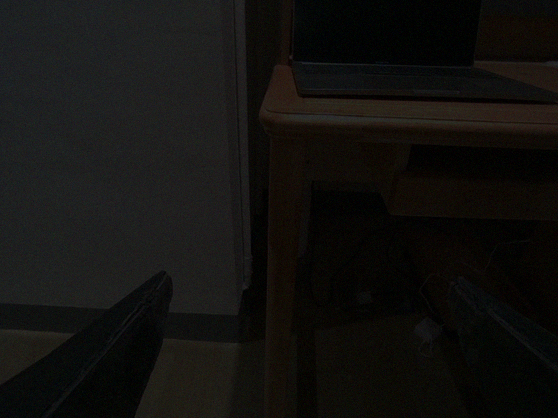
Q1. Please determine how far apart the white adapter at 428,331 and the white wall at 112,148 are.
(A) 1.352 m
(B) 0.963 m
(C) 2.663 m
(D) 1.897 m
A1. (B)

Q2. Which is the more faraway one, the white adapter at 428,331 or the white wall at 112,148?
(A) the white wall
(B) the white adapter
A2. (B)

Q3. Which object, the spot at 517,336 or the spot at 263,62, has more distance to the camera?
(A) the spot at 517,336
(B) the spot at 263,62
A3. (B)

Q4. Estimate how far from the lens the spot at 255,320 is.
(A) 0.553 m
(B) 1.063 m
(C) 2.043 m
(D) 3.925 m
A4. (B)

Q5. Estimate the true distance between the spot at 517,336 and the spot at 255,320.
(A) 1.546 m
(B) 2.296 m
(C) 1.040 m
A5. (C)

